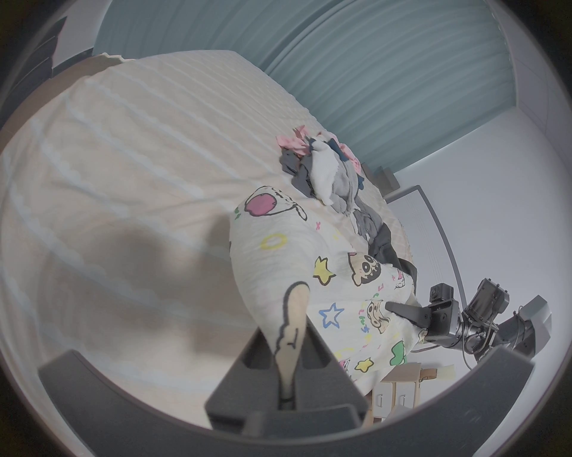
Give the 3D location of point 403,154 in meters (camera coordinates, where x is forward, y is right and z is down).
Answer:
(1.359, 1.315, -0.825)

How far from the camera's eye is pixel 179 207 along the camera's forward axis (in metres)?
0.17

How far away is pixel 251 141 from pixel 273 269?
342 millimetres

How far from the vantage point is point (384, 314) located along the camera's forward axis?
0.514 feet

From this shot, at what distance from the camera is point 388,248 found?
1.884 ft

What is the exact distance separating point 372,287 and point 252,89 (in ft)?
2.35

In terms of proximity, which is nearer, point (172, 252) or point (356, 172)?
point (172, 252)

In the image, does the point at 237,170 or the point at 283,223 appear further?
the point at 237,170

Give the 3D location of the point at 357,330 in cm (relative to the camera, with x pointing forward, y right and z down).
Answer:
(11.6, 6.5, 9.3)

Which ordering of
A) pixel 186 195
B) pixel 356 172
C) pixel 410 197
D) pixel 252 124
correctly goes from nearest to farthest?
pixel 186 195 → pixel 252 124 → pixel 356 172 → pixel 410 197

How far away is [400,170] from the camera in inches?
60.05

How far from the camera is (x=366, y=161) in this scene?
1484 millimetres

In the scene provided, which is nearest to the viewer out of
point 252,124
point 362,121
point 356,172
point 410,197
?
point 252,124

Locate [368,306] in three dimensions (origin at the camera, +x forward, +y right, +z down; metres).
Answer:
(0.135, 0.084, 0.079)

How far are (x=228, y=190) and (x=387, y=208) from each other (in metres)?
1.33

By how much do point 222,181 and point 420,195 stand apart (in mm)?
1818

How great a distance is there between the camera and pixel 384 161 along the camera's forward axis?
4.830 feet

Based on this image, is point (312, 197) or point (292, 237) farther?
point (312, 197)

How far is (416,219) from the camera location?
121.1cm

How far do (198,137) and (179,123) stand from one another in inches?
1.91

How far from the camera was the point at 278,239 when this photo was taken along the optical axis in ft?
0.27

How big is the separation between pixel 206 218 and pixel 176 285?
91mm

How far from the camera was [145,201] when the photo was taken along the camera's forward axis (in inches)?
5.60
